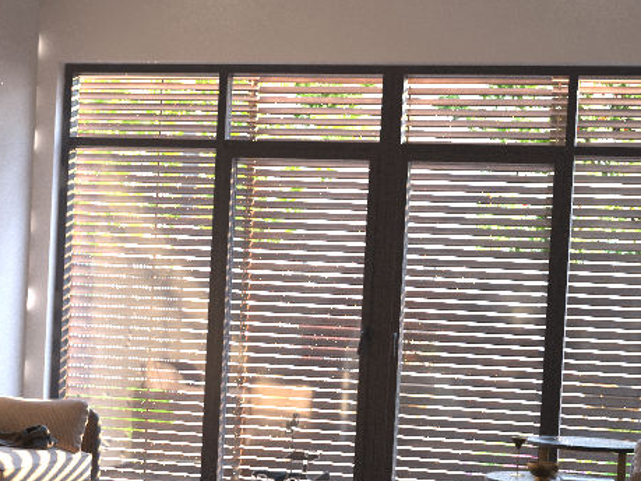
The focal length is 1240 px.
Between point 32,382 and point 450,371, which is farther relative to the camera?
point 32,382

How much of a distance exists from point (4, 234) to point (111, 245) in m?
0.72

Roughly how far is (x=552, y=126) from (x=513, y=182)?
16.6 inches

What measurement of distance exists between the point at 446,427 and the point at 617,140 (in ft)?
6.86

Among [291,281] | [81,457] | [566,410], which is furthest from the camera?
[291,281]

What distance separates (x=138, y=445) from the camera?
27.4 ft

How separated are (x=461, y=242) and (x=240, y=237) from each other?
1.48m

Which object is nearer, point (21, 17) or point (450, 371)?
point (450, 371)

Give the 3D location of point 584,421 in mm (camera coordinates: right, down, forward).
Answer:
(1651, 1126, 7601)

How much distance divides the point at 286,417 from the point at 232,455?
0.46 meters

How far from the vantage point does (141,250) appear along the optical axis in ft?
27.8

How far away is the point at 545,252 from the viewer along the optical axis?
7.76 m

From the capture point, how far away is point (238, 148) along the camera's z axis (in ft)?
27.1

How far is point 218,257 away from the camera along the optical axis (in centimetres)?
824

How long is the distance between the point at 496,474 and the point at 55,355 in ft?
10.9

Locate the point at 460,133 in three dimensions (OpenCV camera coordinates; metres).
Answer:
(0.89, -0.68, 7.98)

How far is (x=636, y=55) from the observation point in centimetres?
756

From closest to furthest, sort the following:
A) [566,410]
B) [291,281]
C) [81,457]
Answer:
[81,457], [566,410], [291,281]

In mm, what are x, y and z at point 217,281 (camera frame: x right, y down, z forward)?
(-681, 276, 8233)

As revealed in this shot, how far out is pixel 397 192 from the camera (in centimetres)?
797

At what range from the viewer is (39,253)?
8465 millimetres

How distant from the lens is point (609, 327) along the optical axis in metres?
7.62

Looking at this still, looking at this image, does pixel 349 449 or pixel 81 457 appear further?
pixel 349 449
